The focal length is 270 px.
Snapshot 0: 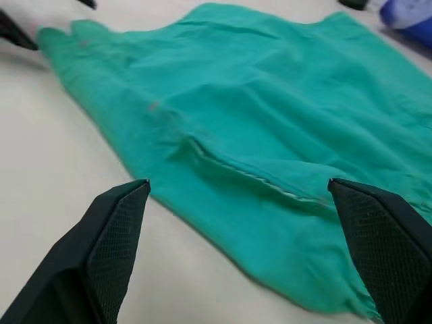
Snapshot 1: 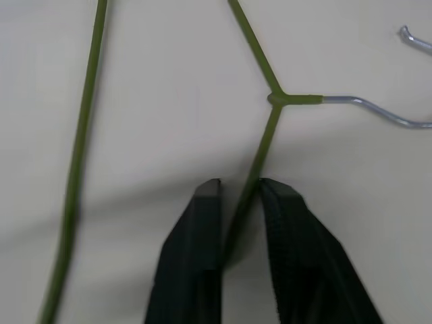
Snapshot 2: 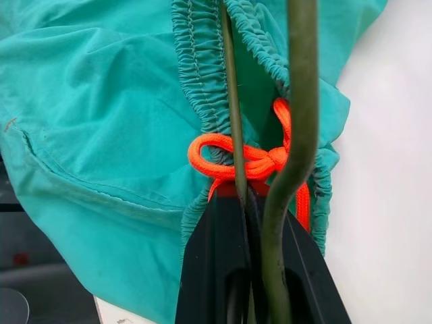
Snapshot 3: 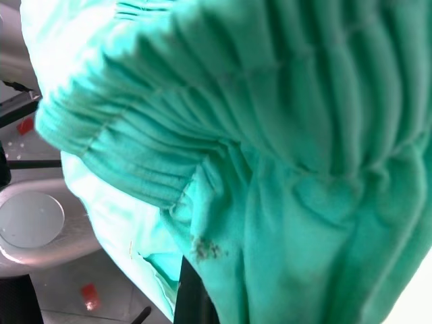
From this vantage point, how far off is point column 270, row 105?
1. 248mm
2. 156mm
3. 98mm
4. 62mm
4. 62mm
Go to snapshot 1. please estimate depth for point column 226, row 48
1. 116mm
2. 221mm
1. 116mm
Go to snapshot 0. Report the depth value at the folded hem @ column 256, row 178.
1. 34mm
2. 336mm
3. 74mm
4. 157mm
4. 157mm
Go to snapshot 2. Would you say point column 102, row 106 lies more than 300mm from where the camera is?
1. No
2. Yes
1. No
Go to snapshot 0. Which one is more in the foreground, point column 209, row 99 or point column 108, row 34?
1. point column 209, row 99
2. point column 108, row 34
1. point column 209, row 99
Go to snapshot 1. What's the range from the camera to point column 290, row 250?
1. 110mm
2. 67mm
2. 67mm
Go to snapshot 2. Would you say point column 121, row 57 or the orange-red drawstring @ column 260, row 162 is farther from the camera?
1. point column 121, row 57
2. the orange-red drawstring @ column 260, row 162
1. point column 121, row 57
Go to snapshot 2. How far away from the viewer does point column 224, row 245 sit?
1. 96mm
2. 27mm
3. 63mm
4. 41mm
3. 63mm
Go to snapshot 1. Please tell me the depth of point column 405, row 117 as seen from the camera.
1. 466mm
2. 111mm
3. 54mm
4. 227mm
2. 111mm
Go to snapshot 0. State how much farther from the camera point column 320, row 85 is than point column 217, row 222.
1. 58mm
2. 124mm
2. 124mm
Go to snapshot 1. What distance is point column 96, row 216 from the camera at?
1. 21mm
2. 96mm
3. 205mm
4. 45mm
2. 96mm
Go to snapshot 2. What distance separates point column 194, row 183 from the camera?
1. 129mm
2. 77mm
1. 129mm
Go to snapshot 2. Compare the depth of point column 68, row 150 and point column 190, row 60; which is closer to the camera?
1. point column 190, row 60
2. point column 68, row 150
1. point column 190, row 60
